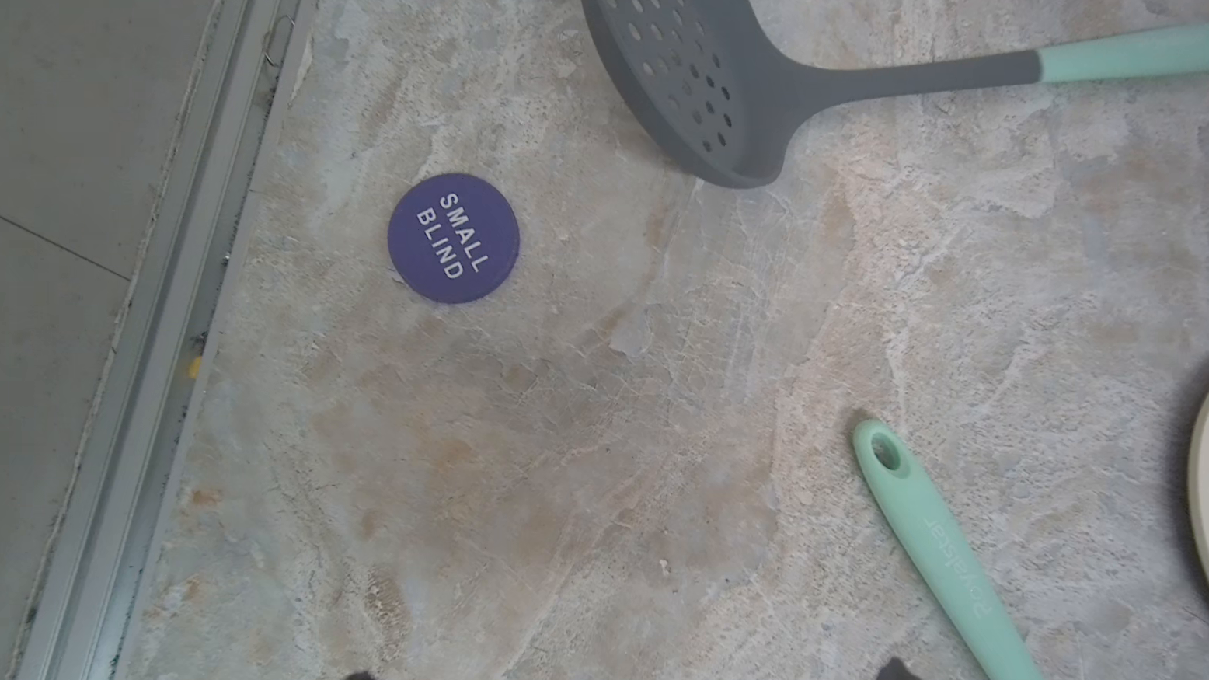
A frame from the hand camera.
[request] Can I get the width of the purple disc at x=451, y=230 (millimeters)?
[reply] About 48 millimeters
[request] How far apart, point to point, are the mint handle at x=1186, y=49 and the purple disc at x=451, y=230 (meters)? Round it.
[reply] About 0.32 meters
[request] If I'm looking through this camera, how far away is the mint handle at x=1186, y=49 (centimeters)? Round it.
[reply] About 23 centimeters
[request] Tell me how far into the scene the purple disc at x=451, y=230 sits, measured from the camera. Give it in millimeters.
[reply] About 192 millimeters
